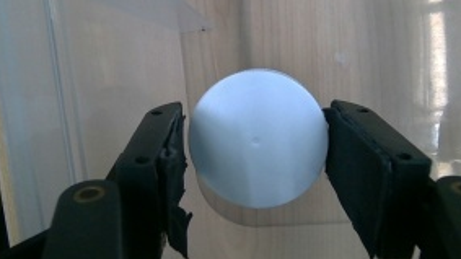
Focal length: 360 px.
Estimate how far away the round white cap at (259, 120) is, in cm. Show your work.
Physical size ~ 3.4 cm
Opposite edges: (259, 69), (259, 207)
Size in the image = 207 - 69 = 138 px
Depth = focal length * physical size / size in the image = 360 * 3.4 / 138 = 8.9 cm
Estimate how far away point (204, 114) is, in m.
0.086
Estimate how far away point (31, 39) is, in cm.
16.8
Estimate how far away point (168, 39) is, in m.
0.160
